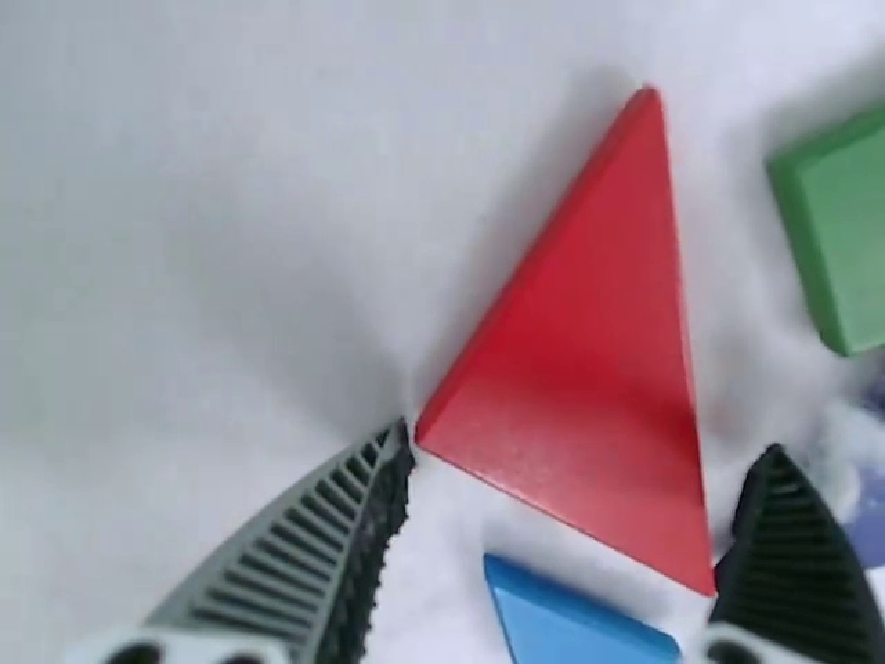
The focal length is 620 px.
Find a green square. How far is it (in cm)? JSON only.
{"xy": [835, 235], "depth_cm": 9.4}
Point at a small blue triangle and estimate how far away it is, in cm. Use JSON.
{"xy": [575, 623], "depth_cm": 12.6}
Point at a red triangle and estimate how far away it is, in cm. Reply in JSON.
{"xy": [588, 388], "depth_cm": 10.7}
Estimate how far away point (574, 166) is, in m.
0.100
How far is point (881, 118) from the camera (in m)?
0.090
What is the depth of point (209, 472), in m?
0.119
